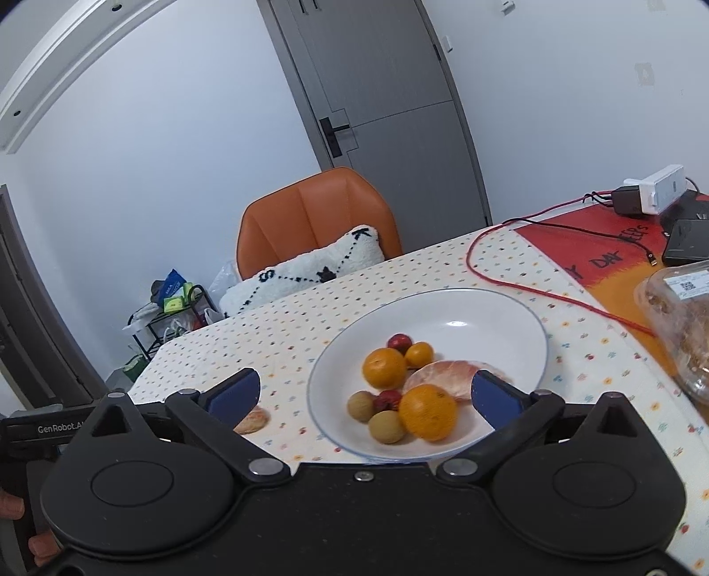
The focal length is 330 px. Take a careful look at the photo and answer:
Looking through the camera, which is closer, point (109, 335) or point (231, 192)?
point (231, 192)

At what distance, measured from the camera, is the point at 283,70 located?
150.1 cm

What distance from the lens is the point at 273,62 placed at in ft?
4.836

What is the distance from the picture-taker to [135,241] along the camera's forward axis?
6.041ft

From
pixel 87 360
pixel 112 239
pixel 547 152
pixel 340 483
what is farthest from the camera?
pixel 87 360

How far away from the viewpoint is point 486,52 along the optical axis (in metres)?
1.069

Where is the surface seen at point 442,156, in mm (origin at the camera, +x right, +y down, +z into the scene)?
(450, -784, 1763)

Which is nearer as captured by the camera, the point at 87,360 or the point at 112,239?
the point at 112,239

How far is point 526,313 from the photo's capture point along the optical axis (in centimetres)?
26.3

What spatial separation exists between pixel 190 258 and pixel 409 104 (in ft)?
5.373

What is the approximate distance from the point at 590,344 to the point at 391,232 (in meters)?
0.709

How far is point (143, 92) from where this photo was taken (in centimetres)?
143.8

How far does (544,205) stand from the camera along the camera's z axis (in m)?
1.206

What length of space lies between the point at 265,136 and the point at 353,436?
1.821 metres

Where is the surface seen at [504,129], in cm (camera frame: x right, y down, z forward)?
(63.9, -74.3, 127.7)

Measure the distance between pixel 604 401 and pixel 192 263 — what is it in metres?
2.226

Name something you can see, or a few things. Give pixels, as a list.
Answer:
- red cable [554, 296]
- white charger [660, 188]

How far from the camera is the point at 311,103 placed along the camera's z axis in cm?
159.3
